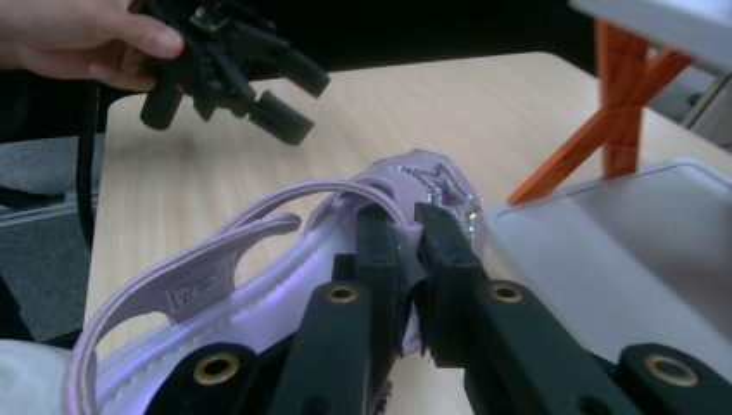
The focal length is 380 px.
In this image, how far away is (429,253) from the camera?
0.09m

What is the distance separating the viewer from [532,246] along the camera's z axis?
0.27m

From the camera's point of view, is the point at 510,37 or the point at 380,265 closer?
the point at 380,265

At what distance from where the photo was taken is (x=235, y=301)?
14.9 centimetres

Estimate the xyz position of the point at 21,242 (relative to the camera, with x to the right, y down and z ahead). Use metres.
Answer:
(-0.943, 0.097, 1.023)

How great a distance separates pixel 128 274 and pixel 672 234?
394 millimetres

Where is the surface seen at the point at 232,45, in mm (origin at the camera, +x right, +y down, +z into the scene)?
(-101, -122, 282)

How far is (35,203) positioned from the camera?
1106 mm

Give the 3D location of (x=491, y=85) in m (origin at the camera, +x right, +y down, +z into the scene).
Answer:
(0.159, -0.154, 0.473)

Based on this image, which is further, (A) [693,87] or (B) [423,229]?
(A) [693,87]

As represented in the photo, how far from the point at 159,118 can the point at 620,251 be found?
366 millimetres

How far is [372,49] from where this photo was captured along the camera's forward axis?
1.12 metres

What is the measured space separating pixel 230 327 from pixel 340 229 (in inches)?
2.25

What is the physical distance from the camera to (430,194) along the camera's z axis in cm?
15.6

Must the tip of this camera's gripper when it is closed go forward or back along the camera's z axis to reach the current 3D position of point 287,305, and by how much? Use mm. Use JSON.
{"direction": "forward", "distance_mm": 41}

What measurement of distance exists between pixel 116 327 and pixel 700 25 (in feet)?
1.00

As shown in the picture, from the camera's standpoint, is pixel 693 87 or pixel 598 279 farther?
pixel 693 87

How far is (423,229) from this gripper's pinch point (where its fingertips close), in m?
0.009

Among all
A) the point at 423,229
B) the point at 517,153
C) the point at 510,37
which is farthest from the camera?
the point at 510,37

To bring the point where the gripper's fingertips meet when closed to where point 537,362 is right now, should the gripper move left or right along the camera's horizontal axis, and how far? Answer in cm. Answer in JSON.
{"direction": "right", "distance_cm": 1.7}

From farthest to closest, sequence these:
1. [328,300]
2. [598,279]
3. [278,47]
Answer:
[278,47] → [598,279] → [328,300]

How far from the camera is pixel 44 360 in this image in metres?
0.28

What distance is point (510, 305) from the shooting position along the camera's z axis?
2.75 inches

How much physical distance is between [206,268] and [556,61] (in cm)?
59.1

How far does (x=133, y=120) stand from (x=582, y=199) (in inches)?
16.32

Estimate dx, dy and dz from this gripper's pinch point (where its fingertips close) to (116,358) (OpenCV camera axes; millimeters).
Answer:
(-96, 46, 18)

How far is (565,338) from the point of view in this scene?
0.06m
